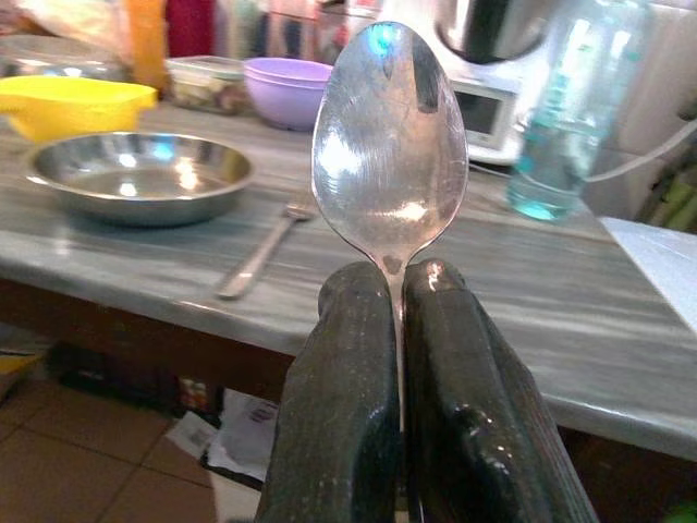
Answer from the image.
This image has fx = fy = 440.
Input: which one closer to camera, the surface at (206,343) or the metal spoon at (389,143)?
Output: That's the metal spoon at (389,143).
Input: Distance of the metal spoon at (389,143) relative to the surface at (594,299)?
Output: Somewhere around 0.259 m.
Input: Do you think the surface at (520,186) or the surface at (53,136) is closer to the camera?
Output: The surface at (53,136) is closer to the camera.
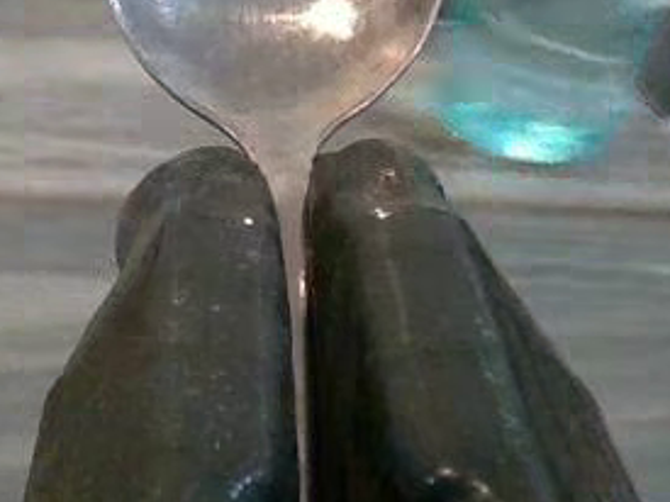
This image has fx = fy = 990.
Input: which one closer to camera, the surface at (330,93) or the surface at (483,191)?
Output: That's the surface at (330,93).
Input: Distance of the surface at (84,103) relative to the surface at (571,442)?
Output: Somewhere around 0.306 m.
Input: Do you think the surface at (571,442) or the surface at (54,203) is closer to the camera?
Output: The surface at (571,442) is closer to the camera.
